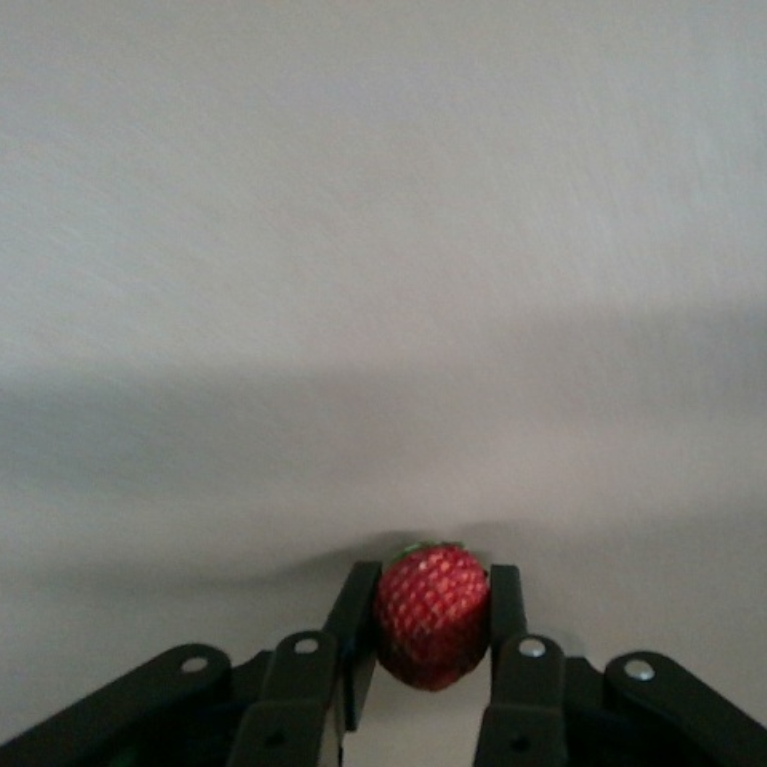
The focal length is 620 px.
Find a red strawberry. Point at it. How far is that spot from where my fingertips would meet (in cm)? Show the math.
Where the fingertips would meet: at (434, 624), depth: about 16.4 cm
Red strawberry: at (430, 614), depth: about 13.2 cm
Forward = object depth - fingertip depth = 13.2 - 16.4 = -3.2 cm
Right of the fingertips: about 0.1 cm
Down from the fingertips: about -1.4 cm
Total distance = sqrt(forward^2 + right^2 + down^2) = sqrt((-3.2)^2 + 0.1^2 + (-1.4)^2) = 3.5 cm
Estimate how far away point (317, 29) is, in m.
0.151
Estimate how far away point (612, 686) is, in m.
0.108
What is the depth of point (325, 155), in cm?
15.5
